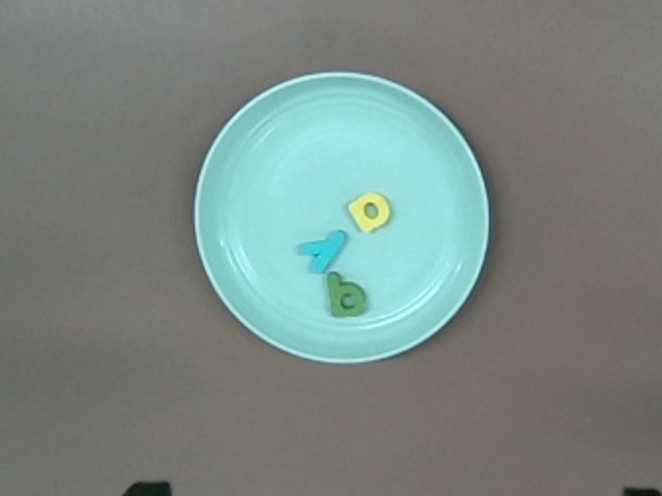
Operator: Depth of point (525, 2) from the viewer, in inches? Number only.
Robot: 19.6
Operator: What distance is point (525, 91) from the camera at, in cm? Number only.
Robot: 50.8
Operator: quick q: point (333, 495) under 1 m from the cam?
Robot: yes
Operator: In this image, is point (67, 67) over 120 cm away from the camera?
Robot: no
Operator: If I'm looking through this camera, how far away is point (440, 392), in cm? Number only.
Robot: 55.7
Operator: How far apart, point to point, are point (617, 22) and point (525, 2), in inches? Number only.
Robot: 2.5
